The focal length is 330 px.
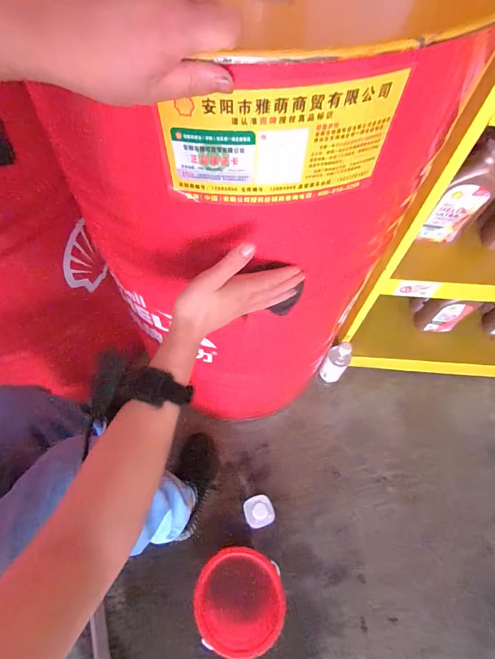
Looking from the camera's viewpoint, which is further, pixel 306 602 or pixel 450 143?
pixel 306 602

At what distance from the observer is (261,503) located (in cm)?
71.1

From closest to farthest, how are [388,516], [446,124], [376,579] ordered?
[446,124] → [376,579] → [388,516]

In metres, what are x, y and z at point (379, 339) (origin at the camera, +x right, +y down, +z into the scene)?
(0.401, 0.037, 1.047)

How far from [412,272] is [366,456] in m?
0.567

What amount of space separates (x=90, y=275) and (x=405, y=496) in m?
1.021

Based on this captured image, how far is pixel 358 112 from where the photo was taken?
286mm

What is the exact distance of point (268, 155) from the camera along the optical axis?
302 mm

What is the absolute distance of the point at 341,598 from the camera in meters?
0.812

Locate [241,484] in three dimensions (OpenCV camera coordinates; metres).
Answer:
(-0.019, 0.449, 0.932)

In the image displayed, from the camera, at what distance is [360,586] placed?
81.1 centimetres

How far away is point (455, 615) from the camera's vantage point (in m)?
0.816

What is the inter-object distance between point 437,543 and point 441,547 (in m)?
0.012

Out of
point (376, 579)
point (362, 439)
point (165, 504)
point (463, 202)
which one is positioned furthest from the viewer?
point (362, 439)

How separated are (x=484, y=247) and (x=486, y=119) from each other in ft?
1.328

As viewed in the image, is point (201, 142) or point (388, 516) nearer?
point (201, 142)

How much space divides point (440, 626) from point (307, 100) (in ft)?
3.783

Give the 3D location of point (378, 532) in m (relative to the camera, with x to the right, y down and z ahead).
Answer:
(0.348, 0.549, 0.886)

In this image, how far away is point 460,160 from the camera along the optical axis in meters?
0.518

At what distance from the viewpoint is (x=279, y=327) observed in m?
0.711

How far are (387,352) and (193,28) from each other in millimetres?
979

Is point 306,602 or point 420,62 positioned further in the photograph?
point 306,602

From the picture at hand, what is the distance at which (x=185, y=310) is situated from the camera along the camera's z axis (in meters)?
0.347
